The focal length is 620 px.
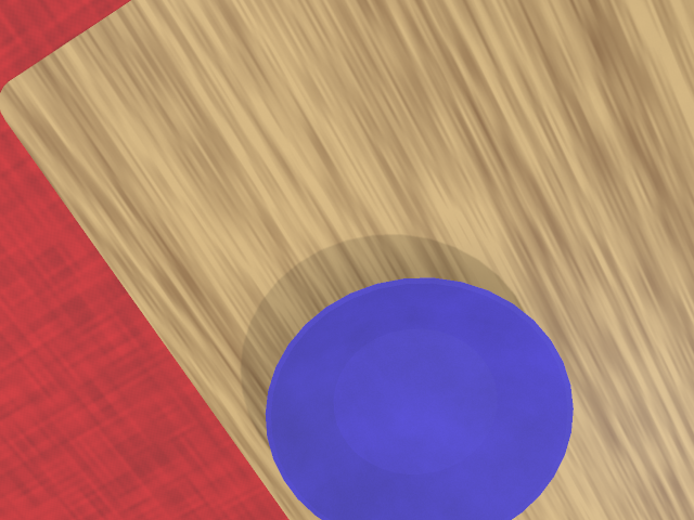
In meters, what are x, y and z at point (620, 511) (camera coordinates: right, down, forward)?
(0.166, 0.153, 0.375)

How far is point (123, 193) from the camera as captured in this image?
324mm

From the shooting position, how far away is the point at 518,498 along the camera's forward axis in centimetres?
34.8

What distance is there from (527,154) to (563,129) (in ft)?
0.069

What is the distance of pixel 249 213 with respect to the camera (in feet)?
1.069

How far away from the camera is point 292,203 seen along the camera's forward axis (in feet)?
1.063

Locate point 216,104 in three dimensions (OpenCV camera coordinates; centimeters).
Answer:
(-6.6, -7.8, 31.0)

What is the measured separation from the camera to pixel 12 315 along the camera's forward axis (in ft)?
1.135

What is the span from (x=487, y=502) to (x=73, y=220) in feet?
0.914

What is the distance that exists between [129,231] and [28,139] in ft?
0.222

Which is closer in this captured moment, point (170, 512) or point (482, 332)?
point (482, 332)

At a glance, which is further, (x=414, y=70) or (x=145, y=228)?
(x=145, y=228)

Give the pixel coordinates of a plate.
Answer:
(419, 405)

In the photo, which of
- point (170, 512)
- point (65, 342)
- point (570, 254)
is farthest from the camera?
point (170, 512)

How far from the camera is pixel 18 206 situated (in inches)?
12.91

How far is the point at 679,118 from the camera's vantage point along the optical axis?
1.011 ft

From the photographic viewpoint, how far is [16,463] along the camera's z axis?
37.4 centimetres

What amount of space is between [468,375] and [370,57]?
0.179 m
